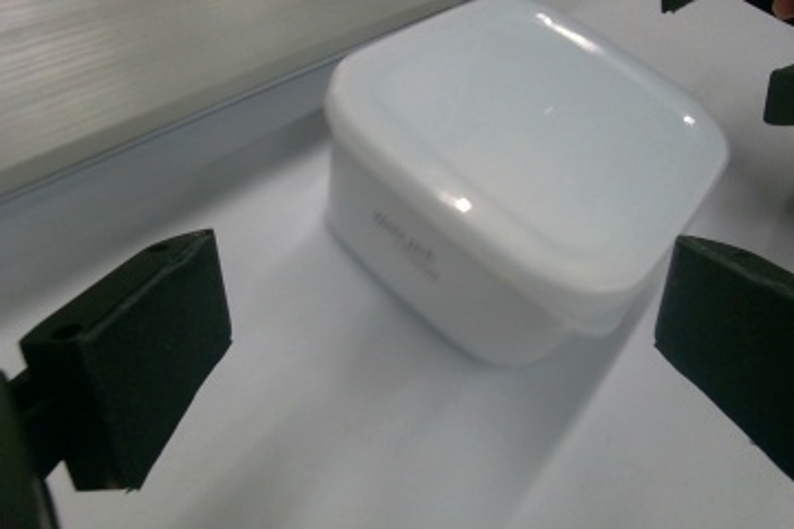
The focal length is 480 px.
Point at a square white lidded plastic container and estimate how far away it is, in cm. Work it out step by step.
Pixel: (517, 186)
Endpoints: (338, 64), (654, 275)
Size in pixels = sqrt((654 - 338)^2 + (275 - 64)^2) = 380 px
Actual size: about 10.9 cm
Depth = focal length * actual size / size in pixels = 480 * 10.9 / 380 = 13.8 cm
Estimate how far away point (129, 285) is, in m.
0.071
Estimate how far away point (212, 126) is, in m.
0.208
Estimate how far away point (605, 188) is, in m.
0.143
